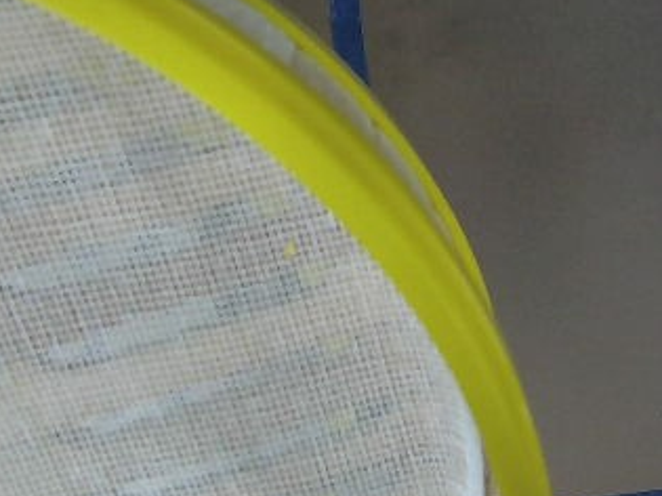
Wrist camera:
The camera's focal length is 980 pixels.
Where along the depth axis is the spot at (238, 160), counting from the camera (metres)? About 0.143 metres from the camera.
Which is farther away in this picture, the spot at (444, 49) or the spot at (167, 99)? The spot at (444, 49), by depth.
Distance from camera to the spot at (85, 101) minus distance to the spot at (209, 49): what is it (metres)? The spot at (85, 101) sits 0.047 metres further back.
